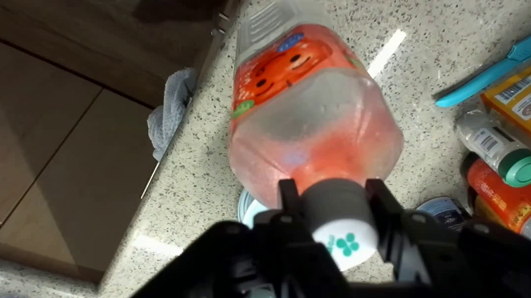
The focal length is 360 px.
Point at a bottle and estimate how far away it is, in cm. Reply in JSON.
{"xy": [514, 161], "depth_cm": 38.6}
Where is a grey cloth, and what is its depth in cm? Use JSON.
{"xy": [164, 118], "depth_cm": 53.3}
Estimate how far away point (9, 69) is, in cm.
99.3
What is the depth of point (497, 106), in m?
0.443
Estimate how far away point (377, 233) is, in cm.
15.0
